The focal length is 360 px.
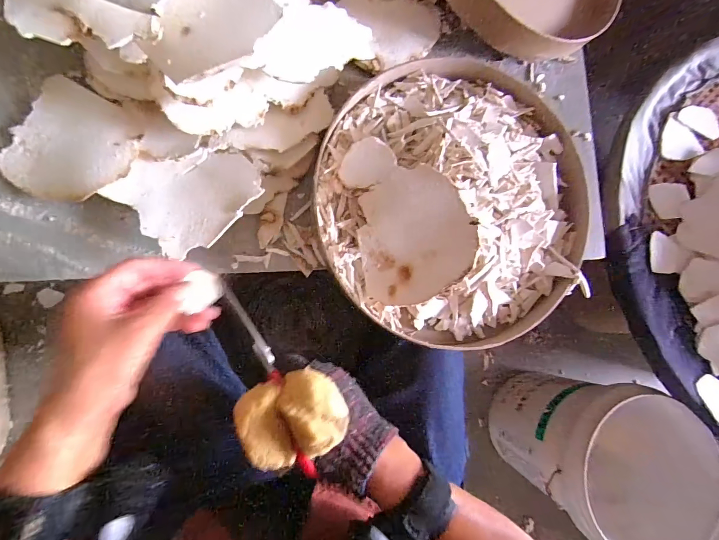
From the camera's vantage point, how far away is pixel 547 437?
0.697 metres

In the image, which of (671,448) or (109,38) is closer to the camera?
(109,38)

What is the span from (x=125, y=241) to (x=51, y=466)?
21.0 cm

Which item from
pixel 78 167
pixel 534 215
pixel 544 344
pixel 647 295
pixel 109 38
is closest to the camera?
pixel 109 38

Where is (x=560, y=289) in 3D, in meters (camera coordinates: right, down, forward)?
(0.226, 0.021, 0.401)

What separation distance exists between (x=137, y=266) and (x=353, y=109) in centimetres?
26.2

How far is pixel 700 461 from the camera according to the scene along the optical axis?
629 mm

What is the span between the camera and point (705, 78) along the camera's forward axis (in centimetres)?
73.2

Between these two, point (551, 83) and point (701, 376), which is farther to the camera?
point (701, 376)

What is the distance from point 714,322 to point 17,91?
1.023 m

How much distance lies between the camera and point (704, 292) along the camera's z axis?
2.041 ft

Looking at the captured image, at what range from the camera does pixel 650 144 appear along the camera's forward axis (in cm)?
69.5

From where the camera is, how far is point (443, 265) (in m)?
0.348

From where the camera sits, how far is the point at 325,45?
354 mm

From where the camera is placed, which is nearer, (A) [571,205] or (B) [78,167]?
(B) [78,167]

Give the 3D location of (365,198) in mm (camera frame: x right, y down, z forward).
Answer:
(6, -72, 361)

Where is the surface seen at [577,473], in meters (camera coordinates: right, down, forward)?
(0.370, 0.344, 0.607)

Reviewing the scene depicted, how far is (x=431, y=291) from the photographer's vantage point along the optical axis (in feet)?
1.137

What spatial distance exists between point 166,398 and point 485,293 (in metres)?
0.339

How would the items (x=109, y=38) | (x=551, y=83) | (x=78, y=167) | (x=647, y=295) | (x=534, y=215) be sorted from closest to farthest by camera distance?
1. (x=109, y=38)
2. (x=78, y=167)
3. (x=534, y=215)
4. (x=551, y=83)
5. (x=647, y=295)

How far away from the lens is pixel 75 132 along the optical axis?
13.44 inches

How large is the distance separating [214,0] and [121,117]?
0.491 ft

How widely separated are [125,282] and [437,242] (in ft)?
0.884
